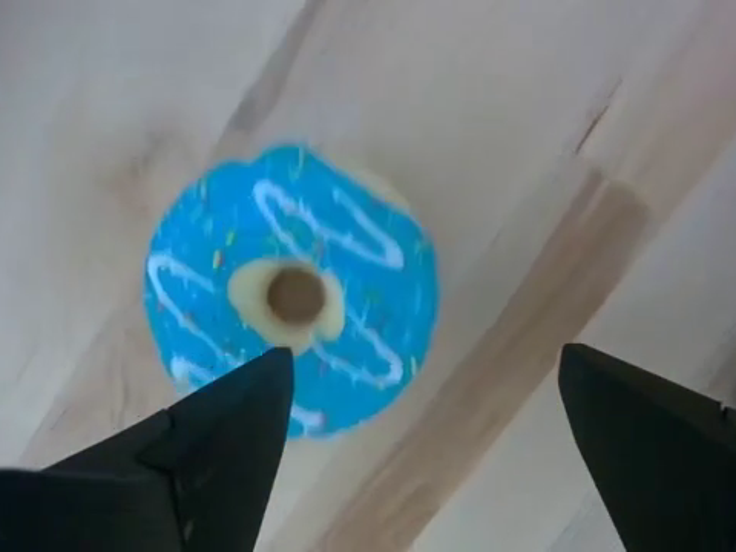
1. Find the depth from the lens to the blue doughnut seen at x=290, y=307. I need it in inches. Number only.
5.4
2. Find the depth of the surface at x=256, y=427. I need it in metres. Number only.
0.083
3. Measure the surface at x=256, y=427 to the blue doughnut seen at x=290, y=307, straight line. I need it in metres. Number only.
0.056
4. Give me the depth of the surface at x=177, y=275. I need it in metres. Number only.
0.130
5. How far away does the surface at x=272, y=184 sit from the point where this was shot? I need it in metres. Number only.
0.126
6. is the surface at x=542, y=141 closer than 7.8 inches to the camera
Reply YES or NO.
YES.
